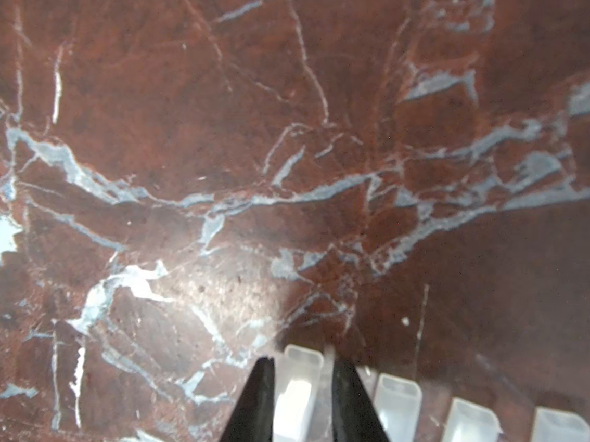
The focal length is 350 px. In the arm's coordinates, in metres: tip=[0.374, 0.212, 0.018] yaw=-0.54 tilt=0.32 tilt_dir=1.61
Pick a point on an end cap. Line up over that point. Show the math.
End cap: at (296, 393)
Going straight down, the gripper lands at: (306, 353)
Error right in the image: about -0.003 m
Error up in the image: about -0.011 m
Image right, in the arm's axes = (cos(yaw), sin(yaw)) = (cos(-0.54), sin(-0.54)) = (0.858, -0.514)
Image up, in the arm's axes = (-sin(yaw), cos(yaw)) = (0.514, 0.858)
Move = error right * image right + error up * image up = -0.003 * (0.858, -0.514) + (-0.011) * (0.514, 0.858) = (-0.008, -0.008) m
Target = tip + move = (0.374, 0.212) + (-0.008, -0.008) = (0.366, 0.204) m
Distance to move = sqrt((-0.008)^2 + (-0.008)^2) = 0.011 m
Already lined up (within 0.02 m)? 0.011 < 0.02, so yes
